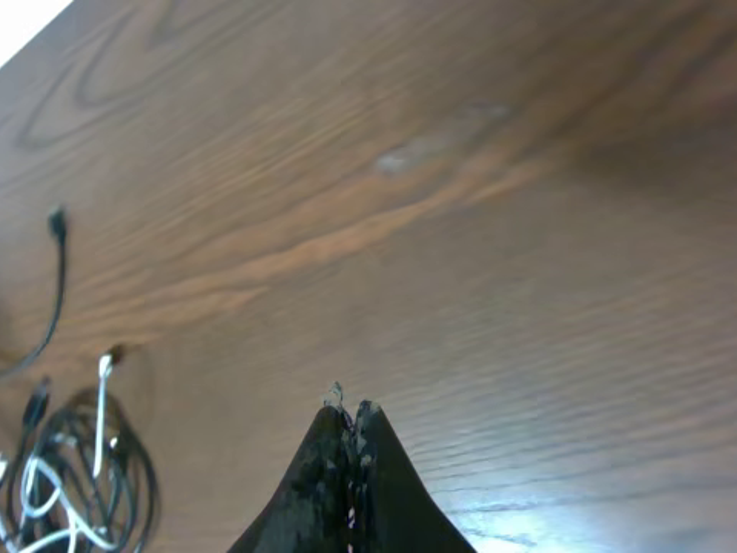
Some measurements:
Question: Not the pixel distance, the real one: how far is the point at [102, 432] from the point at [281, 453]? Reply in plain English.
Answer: Straight-line distance, the point at [102, 432] to the point at [281, 453]: 175 millimeters.

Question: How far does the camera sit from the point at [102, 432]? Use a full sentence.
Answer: The distance from the camera to the point at [102, 432] comes out to 391 millimeters.

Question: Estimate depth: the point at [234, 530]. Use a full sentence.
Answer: Along the camera's viewing axis, the point at [234, 530] is 332 millimeters out.

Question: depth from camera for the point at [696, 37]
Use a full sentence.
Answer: The depth at the point at [696, 37] is 248 millimeters.

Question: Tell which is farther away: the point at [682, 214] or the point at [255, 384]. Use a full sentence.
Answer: Between the point at [255, 384] and the point at [682, 214], the one that lies farther from the camera is the point at [255, 384].

